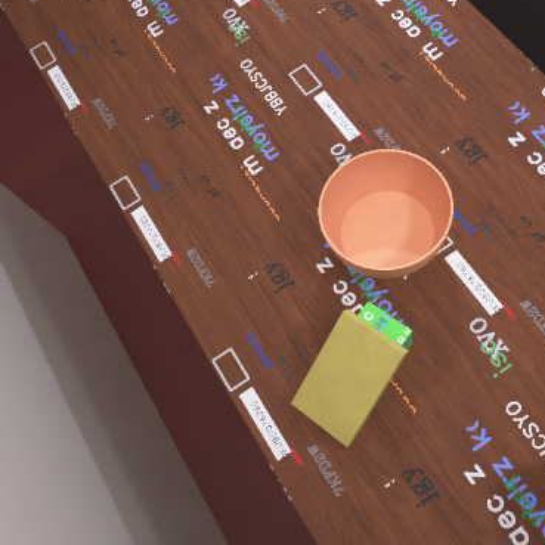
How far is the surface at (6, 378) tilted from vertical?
roughly 0°
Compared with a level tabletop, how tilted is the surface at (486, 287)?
roughly 0°
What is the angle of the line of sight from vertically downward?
roughly 23°
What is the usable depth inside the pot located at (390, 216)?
roughly 2.8 in
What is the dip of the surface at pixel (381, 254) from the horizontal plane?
roughly 0°
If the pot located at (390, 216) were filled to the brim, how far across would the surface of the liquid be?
roughly 5.8 in
